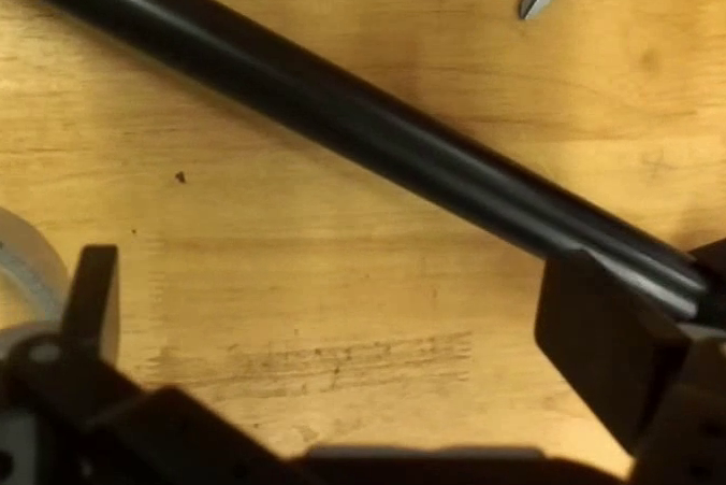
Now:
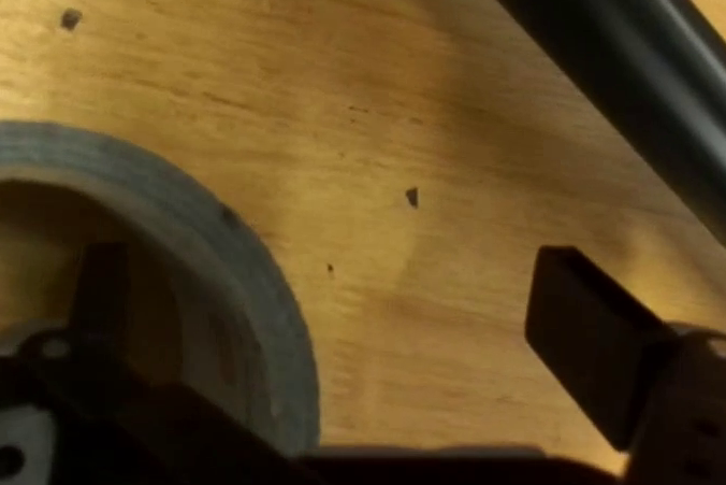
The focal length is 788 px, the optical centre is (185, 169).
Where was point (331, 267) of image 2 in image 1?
[134, 230]
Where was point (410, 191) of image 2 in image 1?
[179, 174]
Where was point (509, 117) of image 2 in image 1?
[239, 112]
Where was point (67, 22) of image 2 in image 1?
out of view
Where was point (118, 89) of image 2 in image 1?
out of view
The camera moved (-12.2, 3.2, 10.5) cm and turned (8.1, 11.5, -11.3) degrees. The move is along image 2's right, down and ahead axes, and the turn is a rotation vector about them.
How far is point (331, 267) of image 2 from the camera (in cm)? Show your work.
In image 1: (134, 230)
Lens distortion: small
With the camera's turn undone = (134, 230) rotated by (-8.1, -11.5, 11.3) degrees = (-54, 320)
Shift in x = -54 - 331 = -385 px
Pixels from centre = -54 - 185 = -239 px
Depth = (focal length * move right - pixels from centre * move ahead) / shift = (788 * (-12.2) - (-239) * 10.5) / (-385) = (-9613.6 - (-2509.5)) / (-385) = -7104.1 / (-385) = 18.5 cm
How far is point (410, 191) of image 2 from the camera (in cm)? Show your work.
In image 1: (179, 174)
Lens distortion: small
With the camera's turn undone = (179, 174) rotated by (-8.1, -11.5, 11.3) degrees = (6, 270)
Shift in x = 6 - 410 = -404 px
Pixels from centre = 6 - 185 = -179 px
Depth = (focal length * move right - pixels from centre * move ahead) / shift = (788 * (-12.2) - (-179) * 10.5) / (-404) = (-9613.6 - (-1879.5)) / (-404) = -7734.1 / (-404) = 19.1 cm
